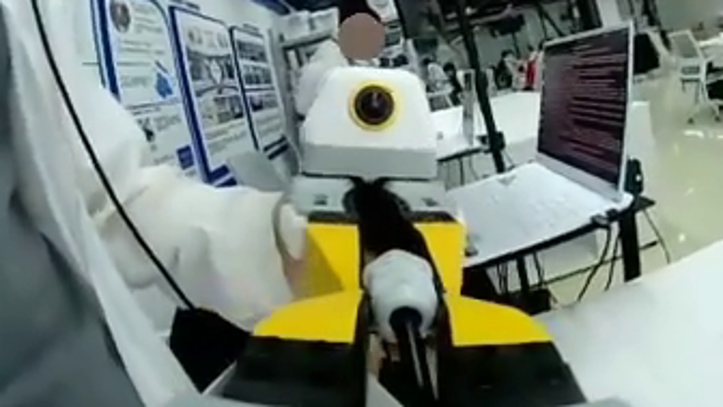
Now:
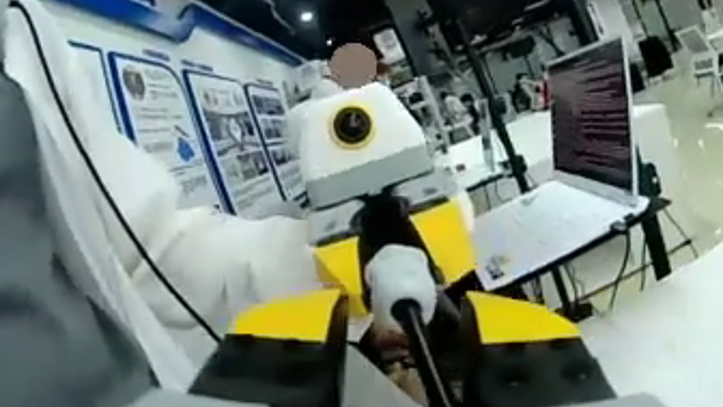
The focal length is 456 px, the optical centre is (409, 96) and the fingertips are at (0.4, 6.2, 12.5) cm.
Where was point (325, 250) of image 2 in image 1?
[319, 228]
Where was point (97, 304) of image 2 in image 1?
[54, 246]
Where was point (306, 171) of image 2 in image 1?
[306, 133]
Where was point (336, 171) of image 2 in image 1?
[342, 144]
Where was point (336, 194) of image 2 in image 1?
[330, 166]
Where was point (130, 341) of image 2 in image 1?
[84, 289]
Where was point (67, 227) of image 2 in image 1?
[33, 160]
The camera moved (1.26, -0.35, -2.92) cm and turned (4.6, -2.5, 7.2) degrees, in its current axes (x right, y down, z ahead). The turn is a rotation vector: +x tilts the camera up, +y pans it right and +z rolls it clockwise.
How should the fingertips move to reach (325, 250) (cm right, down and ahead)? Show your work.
Match in image 1: (319, 228)
Lens distortion: too large to triangulate
Depth by eye ≈ 17.5 cm
Right of the camera ≈ -3.4 cm
Down from the camera ≈ 6.2 cm
From the fingertips = (right, down, depth) - fingertips = (-3.4, 6.2, 17.5) - (0.4, 6.2, 12.5) = (-3.8, 0.0, 5.0) cm
Between the fingers? no
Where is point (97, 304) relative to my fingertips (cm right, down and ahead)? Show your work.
Match in image 1: (54, 246)
Lens distortion: too large to triangulate
Depth by eye ≈ 22.6 cm
Right of the camera ≈ -20.6 cm
Down from the camera ≈ 13.8 cm
From the fingertips = (right, down, depth) - fingertips = (-20.6, 13.8, 22.6) - (0.4, 6.2, 12.5) = (-21.0, 7.6, 10.1) cm
Between the fingers? no
